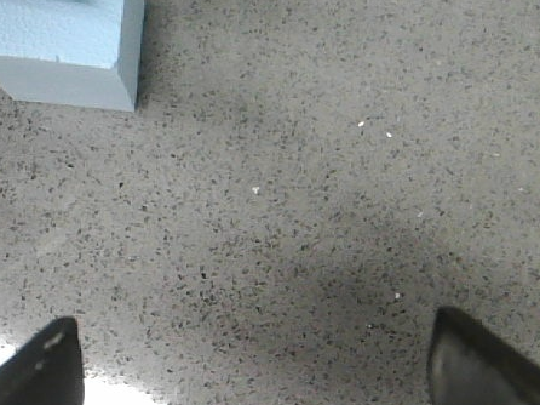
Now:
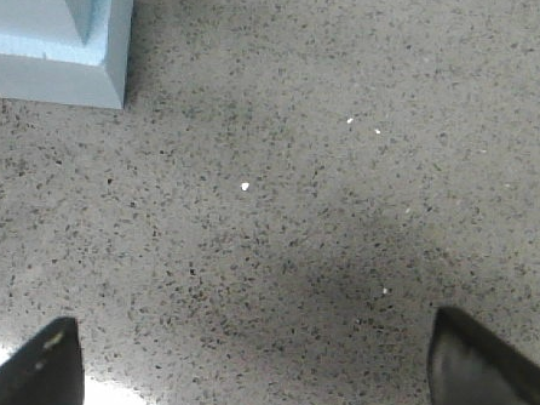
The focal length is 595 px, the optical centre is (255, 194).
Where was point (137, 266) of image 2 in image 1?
[149, 269]
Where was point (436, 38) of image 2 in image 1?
[449, 40]
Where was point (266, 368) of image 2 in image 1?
[278, 372]
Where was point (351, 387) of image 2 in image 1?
[363, 392]
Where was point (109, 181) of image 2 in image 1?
[121, 184]
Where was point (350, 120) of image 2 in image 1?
[362, 123]
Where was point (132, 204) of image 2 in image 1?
[143, 207]
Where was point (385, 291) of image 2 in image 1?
[397, 296]
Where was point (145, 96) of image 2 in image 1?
[157, 99]
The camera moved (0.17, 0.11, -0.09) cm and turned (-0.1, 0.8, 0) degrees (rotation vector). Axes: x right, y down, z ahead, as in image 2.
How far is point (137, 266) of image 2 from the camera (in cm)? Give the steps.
In image 1: (149, 269)
Lens distortion: small
With the camera's turn undone = (149, 269) rotated by (0.1, -0.8, 0) degrees = (140, 268)
Disparity in x = 140 − 137 = 3 px, too small to triangulate
Depth ≈ 29.1 cm
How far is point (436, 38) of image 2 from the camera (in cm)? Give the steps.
In image 1: (449, 40)
Lens distortion: small
With the camera's turn undone = (449, 40) rotated by (0.1, -0.8, 0) degrees = (440, 40)
Disparity in x = 440 − 436 = 4 px, too small to triangulate
Depth ≈ 32.9 cm
